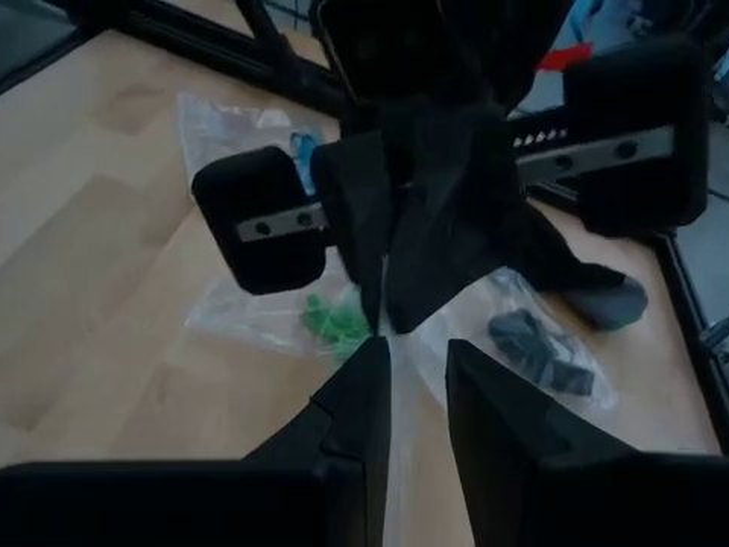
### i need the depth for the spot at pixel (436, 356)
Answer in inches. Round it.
That's 16 inches.

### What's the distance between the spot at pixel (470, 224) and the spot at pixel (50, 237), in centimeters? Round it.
Approximately 33 centimeters.

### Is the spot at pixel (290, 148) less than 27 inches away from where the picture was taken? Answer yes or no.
Yes

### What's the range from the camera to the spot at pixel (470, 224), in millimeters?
Estimated at 171 millimeters.

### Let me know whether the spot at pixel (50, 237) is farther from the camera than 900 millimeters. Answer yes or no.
No

